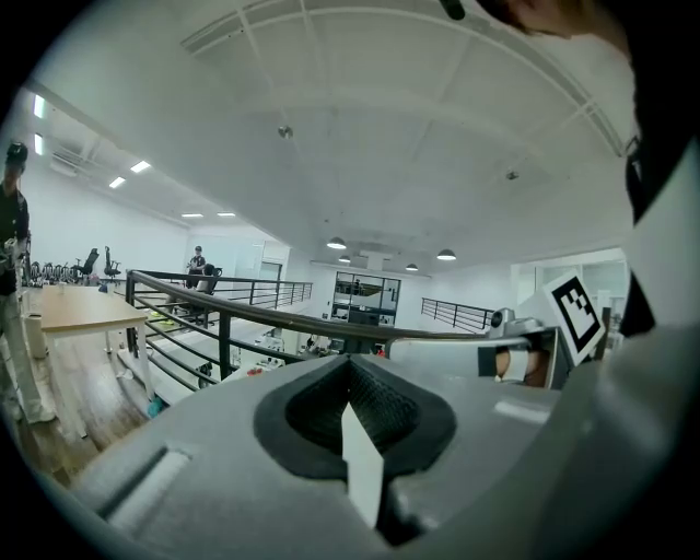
> I want to know how far point [479, 277] is from the camera. Use feet. Roughly is fine. Tell me briefly.
Close to 16 feet.
> I want to know how far point [370, 149] is from the camera. Use feet. Roughly is fine. Tell me briefly.
Close to 8 feet.
> I want to know how far point [360, 160] is from the camera. Use feet. Roughly is fine. Tell me briefly.
Close to 9 feet.
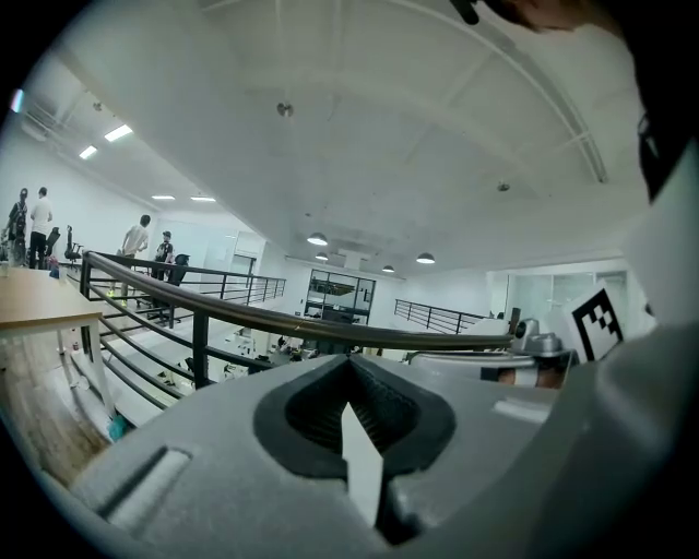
> I want to know how far point [360, 246] is from the camera. Use feet. Roughly is fine. Tell me briefly.
Close to 22 feet.
> I want to know how far point [433, 301] is from the camera. Use feet. Roughly is fine. Tell me briefly.
Close to 20 feet.
> I want to know how far point [338, 133] is from the camera. Use feet. Roughly is fine. Tell me briefly.
Close to 8 feet.
